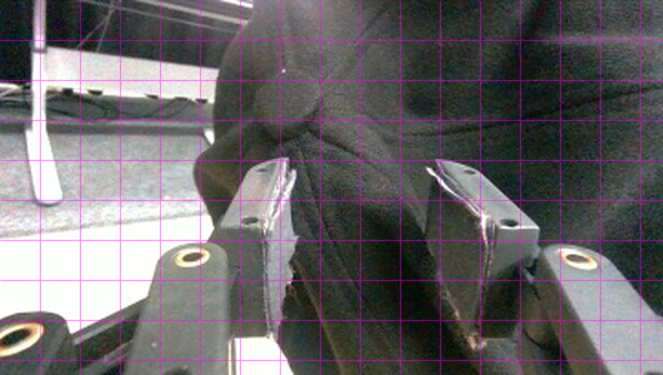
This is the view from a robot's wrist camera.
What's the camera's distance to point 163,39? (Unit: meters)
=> approximately 1.60 meters
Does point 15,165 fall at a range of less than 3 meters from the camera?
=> yes
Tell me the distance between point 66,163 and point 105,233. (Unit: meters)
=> approximately 0.39 meters
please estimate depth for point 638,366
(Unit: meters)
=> approximately 0.05 meters
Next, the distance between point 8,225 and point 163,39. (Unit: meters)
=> approximately 0.92 meters
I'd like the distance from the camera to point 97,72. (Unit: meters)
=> approximately 1.37 meters
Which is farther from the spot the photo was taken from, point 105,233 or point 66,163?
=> point 66,163
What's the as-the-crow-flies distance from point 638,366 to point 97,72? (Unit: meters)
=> approximately 1.64 meters
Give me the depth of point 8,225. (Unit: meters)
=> approximately 1.07 meters
